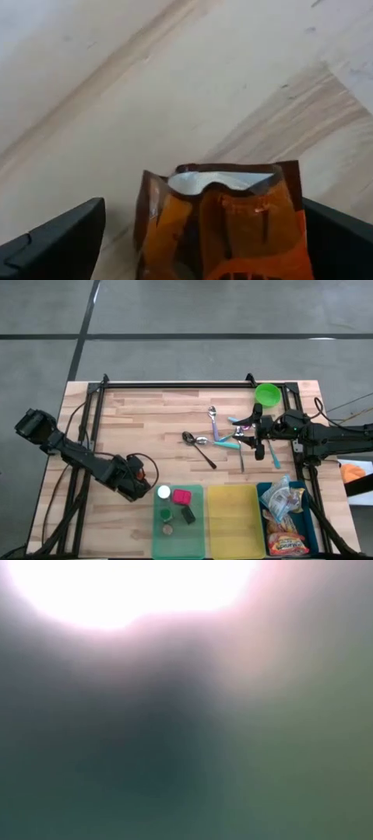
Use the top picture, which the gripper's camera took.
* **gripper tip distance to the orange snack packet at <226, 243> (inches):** 1.3
